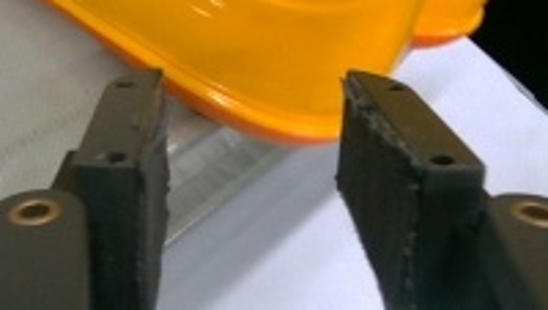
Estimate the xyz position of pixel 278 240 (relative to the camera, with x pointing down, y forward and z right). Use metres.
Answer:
(0.054, 0.385, 0.001)

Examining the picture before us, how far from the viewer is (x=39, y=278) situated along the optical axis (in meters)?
0.06

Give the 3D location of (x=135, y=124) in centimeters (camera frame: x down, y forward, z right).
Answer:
(-0.5, 9.0, -2.1)

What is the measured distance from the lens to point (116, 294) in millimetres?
83

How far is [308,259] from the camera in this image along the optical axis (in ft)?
1.27

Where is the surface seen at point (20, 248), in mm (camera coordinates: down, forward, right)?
(11, 67, -30)

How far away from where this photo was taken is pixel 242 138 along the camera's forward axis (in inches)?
15.98

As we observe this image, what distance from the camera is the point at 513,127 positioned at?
0.53 metres

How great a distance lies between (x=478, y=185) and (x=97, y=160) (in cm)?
5.1

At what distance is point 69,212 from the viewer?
0.07m

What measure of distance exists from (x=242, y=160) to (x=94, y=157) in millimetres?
319

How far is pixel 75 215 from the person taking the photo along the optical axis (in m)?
0.07

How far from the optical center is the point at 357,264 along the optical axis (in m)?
0.40

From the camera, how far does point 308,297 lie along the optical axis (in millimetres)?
375

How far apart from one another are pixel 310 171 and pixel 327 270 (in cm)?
6.9
